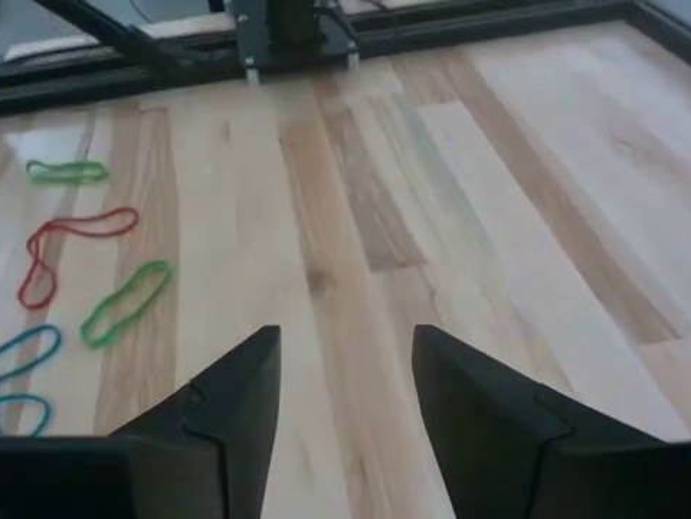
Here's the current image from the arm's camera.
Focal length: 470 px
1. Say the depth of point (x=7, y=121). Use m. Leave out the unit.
0.452
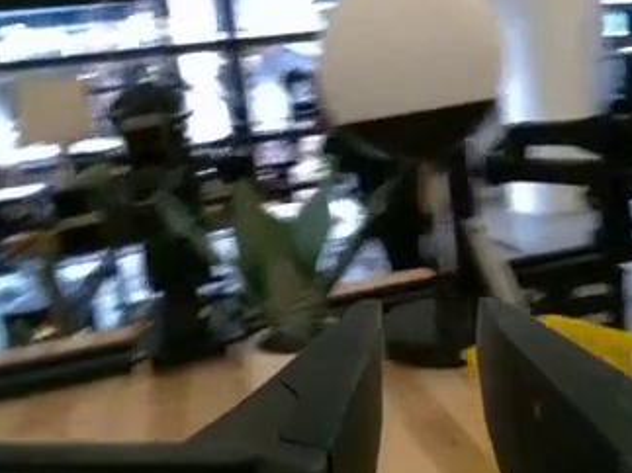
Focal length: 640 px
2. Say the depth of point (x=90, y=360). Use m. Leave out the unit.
0.774
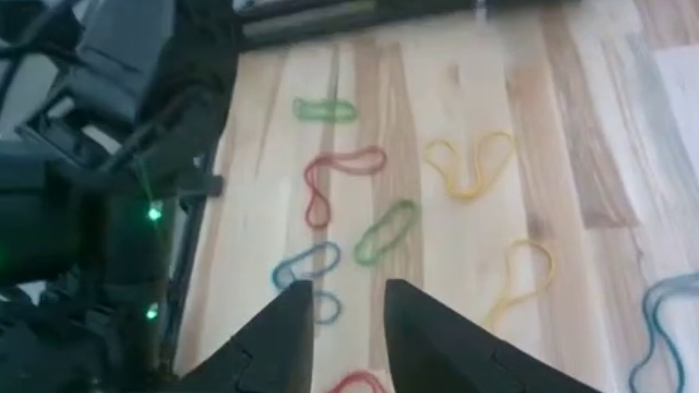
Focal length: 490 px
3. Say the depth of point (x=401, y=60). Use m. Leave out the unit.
0.565
